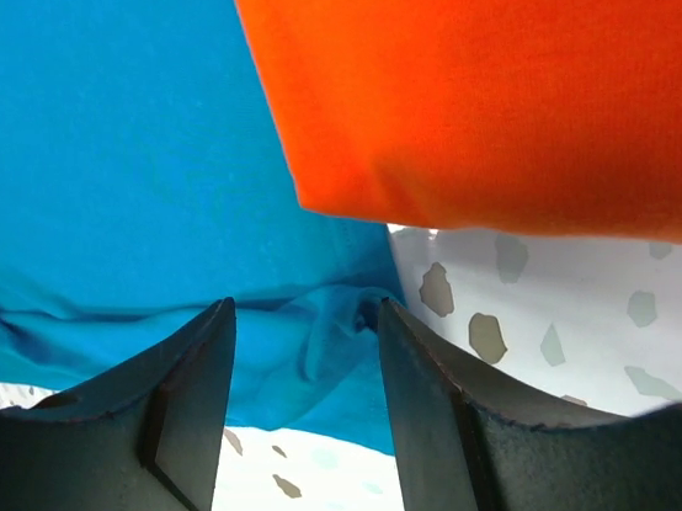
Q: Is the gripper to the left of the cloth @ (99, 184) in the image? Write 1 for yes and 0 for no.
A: 0
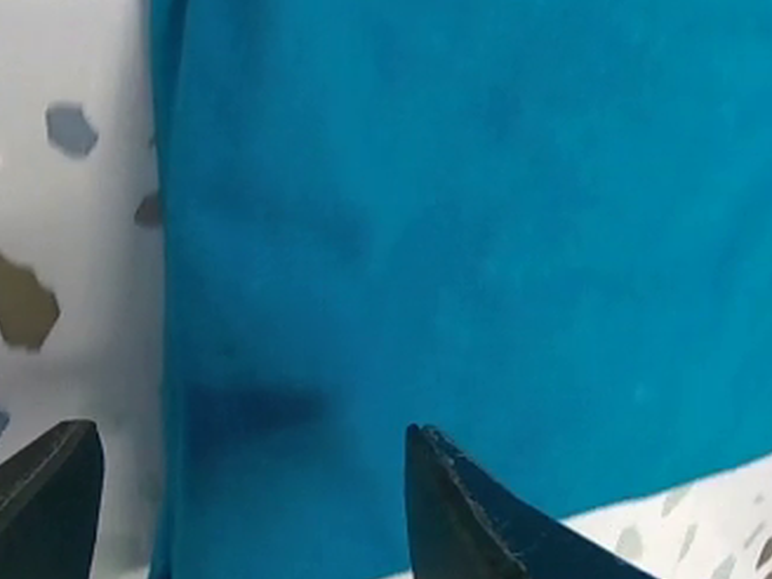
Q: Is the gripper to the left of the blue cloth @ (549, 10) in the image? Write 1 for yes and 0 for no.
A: 1
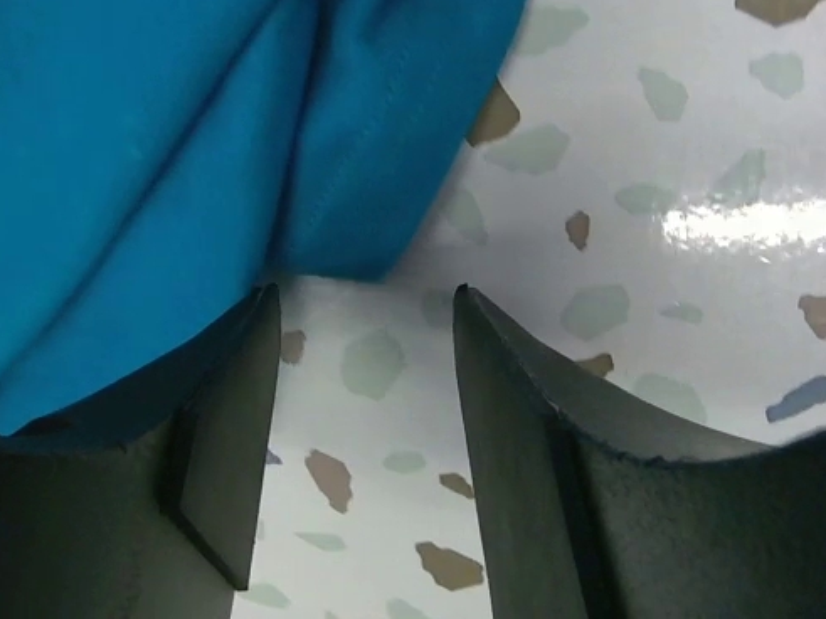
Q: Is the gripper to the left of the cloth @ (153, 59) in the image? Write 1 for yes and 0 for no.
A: 0
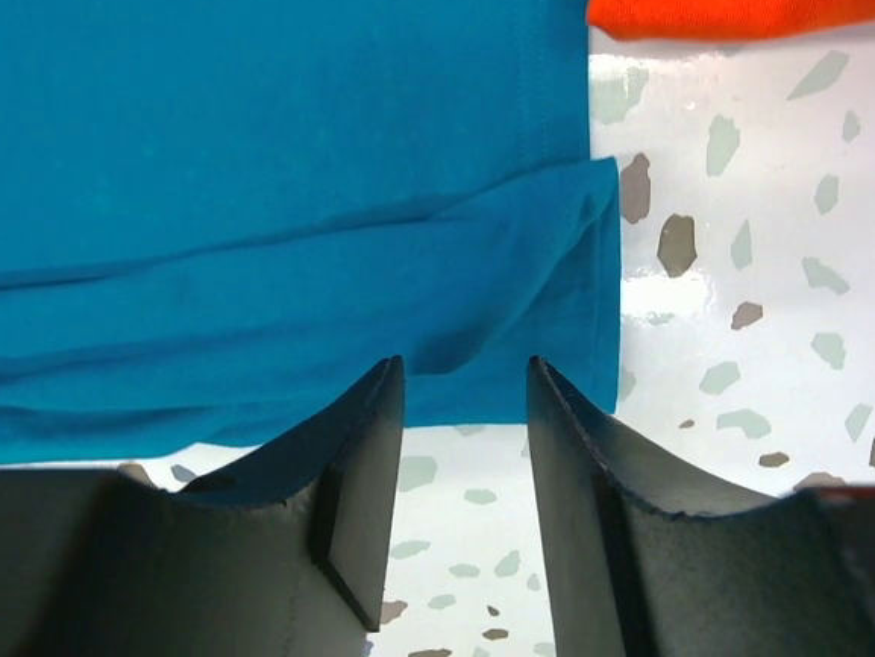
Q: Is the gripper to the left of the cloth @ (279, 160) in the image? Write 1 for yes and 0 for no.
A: 0
